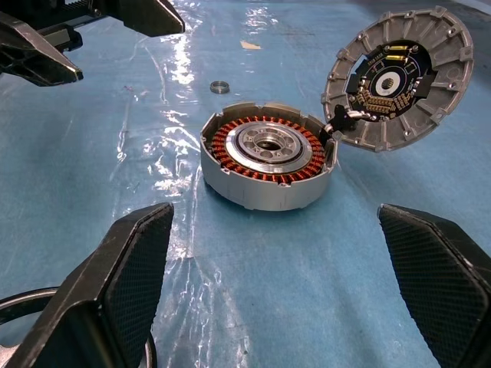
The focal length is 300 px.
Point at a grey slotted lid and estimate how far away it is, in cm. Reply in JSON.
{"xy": [433, 28], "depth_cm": 17.1}
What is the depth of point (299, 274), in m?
0.17
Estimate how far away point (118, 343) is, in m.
0.06
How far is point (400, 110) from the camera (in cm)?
18.8
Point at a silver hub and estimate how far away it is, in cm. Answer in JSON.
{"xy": [265, 147], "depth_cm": 20.6}
